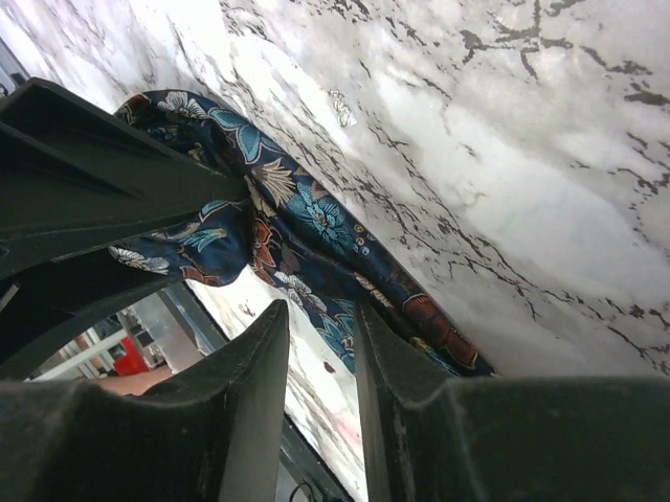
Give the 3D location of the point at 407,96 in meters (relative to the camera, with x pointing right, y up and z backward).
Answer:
(0.016, 0.036, -0.095)

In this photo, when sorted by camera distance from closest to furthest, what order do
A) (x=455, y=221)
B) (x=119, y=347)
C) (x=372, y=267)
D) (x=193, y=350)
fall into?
(x=455, y=221), (x=372, y=267), (x=193, y=350), (x=119, y=347)

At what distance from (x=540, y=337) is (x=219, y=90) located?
0.14 m

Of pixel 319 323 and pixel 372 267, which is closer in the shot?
pixel 372 267

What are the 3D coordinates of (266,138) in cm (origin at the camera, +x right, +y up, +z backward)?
(-2.6, 4.1, -14.7)

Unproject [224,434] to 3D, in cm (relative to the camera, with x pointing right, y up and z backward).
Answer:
(-1.7, -2.7, -6.1)

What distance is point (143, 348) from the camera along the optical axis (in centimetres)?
86.2

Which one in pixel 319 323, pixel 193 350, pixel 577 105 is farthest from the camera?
pixel 193 350

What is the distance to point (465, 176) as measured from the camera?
0.09m

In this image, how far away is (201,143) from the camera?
0.556 feet

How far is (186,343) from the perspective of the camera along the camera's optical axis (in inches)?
21.00

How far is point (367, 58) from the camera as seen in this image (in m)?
0.10

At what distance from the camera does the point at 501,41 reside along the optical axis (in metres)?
0.07

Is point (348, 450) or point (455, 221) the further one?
point (348, 450)

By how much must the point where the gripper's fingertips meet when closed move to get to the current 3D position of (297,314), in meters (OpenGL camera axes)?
(-0.014, -0.011, -0.059)

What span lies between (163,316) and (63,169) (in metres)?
0.48

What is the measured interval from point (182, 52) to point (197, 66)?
0.035 ft

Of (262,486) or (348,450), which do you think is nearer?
(262,486)

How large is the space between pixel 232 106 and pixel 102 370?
2.24 metres

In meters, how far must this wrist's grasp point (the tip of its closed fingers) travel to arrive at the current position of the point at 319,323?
0.02

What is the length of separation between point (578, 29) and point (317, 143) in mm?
78

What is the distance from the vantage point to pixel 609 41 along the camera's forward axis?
2.46 inches

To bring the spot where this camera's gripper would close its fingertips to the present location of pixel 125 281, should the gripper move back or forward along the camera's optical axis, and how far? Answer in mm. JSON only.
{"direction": "forward", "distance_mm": 21}

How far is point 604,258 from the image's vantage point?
0.08m

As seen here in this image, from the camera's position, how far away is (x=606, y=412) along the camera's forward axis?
3.2 cm

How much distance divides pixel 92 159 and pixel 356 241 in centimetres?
9.9

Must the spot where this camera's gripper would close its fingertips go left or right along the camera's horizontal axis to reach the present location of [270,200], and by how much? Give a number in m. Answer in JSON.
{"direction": "left", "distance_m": 0.019}
